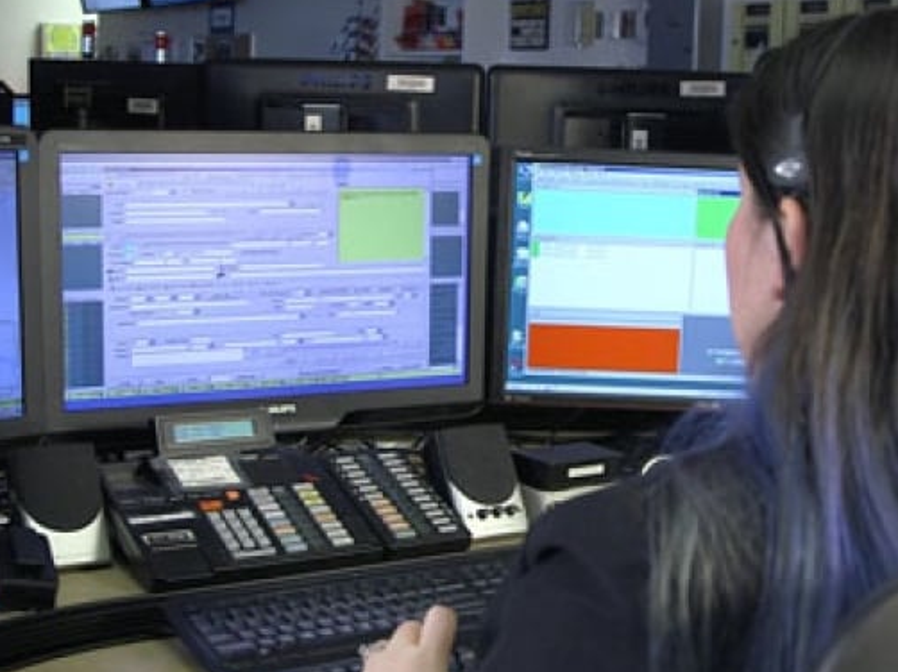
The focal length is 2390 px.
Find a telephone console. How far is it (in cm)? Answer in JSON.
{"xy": [267, 506], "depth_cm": 259.7}
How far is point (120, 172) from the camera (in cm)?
258.1
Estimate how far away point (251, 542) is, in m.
2.524
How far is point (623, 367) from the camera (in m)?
2.873
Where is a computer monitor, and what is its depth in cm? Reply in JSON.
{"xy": [262, 277], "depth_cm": 266.6}
